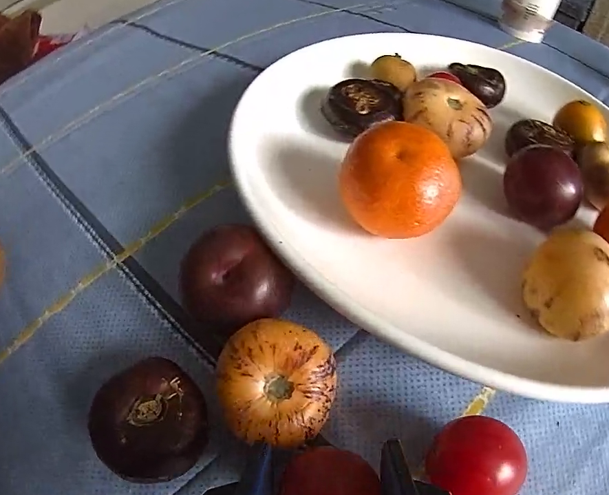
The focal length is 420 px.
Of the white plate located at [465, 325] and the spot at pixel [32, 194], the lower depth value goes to the white plate located at [465, 325].
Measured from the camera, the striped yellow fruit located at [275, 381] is 11.8 centimeters away.
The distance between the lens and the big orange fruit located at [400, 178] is 15.0 centimeters.
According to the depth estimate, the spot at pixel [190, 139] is 24.6 centimeters from the camera.
